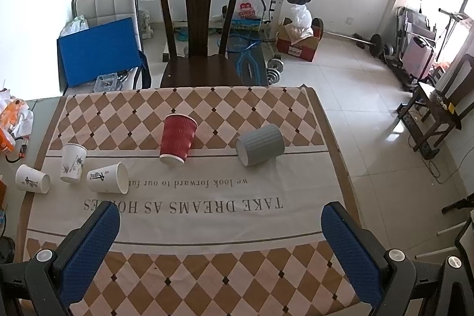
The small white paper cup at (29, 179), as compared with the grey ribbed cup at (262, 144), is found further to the left in the image.
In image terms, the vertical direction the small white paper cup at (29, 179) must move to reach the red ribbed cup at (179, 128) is up.
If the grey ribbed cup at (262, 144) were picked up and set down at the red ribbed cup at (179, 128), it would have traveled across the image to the left.
